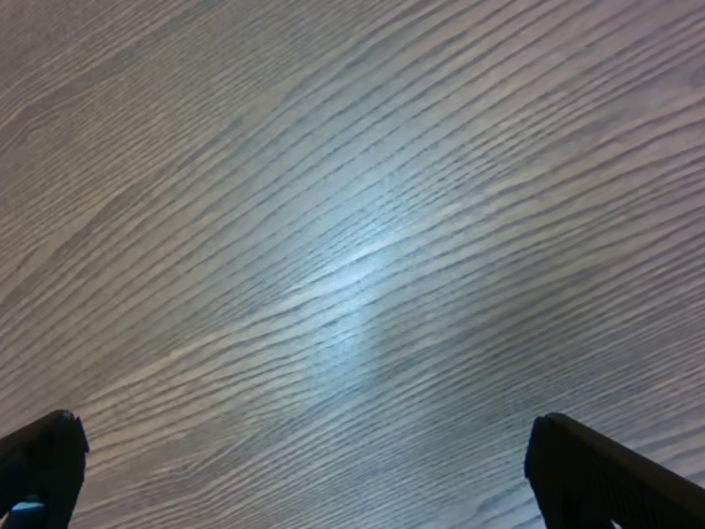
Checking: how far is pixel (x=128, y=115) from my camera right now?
0.330 m
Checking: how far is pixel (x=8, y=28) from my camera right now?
0.347 m
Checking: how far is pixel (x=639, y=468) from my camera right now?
0.073 m
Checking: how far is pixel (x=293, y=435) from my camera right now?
0.307 m
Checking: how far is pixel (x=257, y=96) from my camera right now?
0.315 m
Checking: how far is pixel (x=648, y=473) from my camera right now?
0.071 m
